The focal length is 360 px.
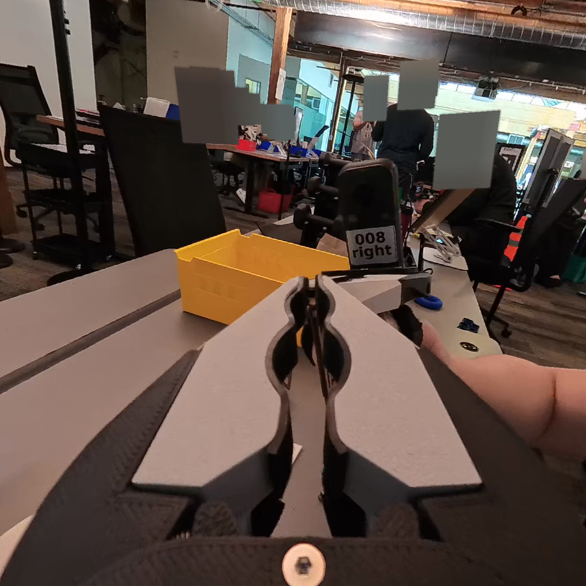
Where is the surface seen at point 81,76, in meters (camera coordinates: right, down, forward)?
(-2.782, -2.852, 5.249)

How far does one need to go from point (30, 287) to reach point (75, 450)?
2158mm

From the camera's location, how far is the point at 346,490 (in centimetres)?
7.1

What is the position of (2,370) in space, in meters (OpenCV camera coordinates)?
(-0.317, 0.088, 0.416)

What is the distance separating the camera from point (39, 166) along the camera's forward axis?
283.9 centimetres

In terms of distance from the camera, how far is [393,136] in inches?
137.24

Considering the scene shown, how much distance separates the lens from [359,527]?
29.3 centimetres

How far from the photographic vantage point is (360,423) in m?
0.07

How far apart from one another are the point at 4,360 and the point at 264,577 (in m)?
0.51

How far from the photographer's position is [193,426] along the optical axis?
0.247 ft

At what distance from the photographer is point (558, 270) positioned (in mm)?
3699

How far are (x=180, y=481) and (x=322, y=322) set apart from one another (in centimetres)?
7.8

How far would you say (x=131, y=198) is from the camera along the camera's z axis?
95.9 centimetres

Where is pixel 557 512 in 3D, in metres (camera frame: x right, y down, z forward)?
(0.044, 0.037, 0.055)

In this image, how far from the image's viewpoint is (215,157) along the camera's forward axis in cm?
461.8

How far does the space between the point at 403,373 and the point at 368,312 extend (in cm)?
2.8
